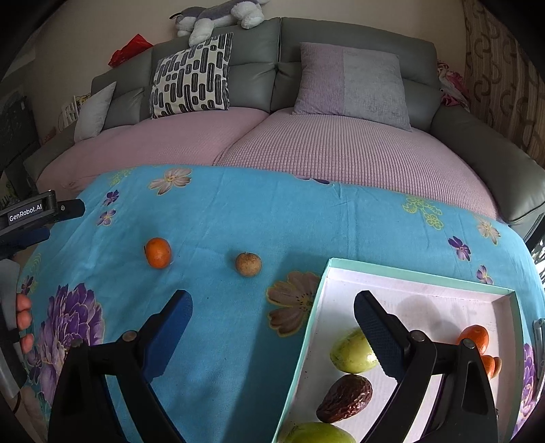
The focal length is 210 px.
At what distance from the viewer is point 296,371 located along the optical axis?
0.390 ft

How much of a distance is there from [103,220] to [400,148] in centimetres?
64.6

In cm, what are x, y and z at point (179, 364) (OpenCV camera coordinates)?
(-8.0, 11.4, 14.4)

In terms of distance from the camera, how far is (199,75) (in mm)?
606

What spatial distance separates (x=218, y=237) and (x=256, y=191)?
9.6cm

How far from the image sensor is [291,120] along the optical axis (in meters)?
0.552

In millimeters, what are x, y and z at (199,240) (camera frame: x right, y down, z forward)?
(-87, 7, 243)

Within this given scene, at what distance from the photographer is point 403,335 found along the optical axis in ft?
0.215

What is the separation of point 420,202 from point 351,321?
0.245m

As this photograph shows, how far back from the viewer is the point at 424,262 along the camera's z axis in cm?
20.3

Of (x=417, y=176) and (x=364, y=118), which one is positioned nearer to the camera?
(x=417, y=176)

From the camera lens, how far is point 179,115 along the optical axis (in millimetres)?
671

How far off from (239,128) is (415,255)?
60.3 centimetres

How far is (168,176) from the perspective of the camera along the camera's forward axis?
344 mm

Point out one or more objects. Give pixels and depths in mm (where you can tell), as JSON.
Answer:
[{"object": "dark wrinkled date", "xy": [346, 397], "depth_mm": 101}, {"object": "orange tangerine", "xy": [158, 252], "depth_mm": 206}, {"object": "blue flowered cloth", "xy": [238, 222], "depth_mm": 260}, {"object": "plush toy", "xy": [218, 15]}, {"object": "small brown round fruit", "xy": [248, 263], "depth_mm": 198}]

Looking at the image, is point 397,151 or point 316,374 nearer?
point 316,374

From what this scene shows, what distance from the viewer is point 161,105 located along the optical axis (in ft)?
2.152

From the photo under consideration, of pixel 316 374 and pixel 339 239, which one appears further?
pixel 339 239
